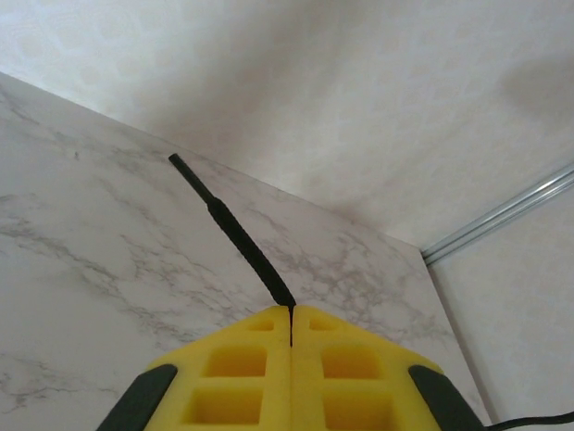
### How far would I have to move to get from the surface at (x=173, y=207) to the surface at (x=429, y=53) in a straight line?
398 mm

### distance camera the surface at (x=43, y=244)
349 mm

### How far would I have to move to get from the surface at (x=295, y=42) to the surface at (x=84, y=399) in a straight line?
435 mm

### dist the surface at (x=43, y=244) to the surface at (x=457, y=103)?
579 mm

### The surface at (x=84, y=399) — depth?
300 mm

